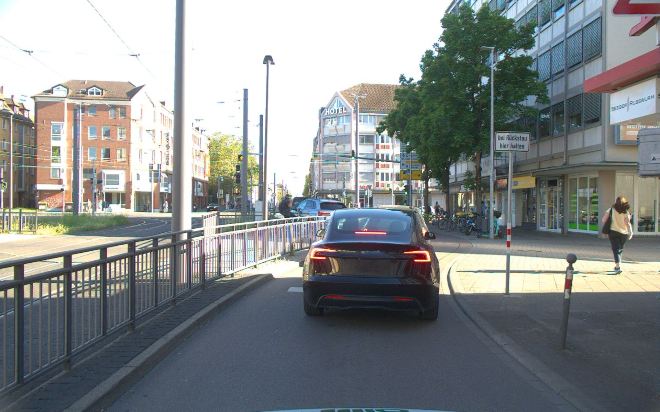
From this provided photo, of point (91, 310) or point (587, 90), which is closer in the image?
point (91, 310)

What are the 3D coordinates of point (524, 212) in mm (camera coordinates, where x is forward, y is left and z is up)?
(36389, -12384, -599)

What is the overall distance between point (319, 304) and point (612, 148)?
2278 cm

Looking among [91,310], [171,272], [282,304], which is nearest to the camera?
[91,310]

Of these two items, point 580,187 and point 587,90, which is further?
point 580,187

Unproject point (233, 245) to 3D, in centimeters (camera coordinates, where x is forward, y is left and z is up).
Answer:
(1018, 187, -76)

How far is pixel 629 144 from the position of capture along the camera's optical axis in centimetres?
2558

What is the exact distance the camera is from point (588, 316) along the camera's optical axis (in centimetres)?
756

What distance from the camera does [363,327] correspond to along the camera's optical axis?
22.6 ft

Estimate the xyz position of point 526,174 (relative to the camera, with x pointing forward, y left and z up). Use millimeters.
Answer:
(30963, -10685, 1471)

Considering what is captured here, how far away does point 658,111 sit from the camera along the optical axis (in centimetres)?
813

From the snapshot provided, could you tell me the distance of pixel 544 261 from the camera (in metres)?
15.2

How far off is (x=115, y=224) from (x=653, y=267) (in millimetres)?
27177

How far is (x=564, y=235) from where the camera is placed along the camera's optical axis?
27.6 metres

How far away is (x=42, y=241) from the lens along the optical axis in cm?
1955

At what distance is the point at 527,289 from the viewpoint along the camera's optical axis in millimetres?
9822

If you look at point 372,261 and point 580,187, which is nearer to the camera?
point 372,261

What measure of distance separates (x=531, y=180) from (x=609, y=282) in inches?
794

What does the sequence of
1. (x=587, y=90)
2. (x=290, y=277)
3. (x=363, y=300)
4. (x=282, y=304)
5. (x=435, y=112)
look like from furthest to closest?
(x=435, y=112), (x=290, y=277), (x=587, y=90), (x=282, y=304), (x=363, y=300)

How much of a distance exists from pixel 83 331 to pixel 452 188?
43183mm

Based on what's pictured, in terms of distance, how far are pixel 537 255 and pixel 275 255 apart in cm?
850

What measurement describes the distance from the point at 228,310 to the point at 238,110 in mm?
21601

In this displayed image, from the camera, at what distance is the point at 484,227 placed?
26.5 metres
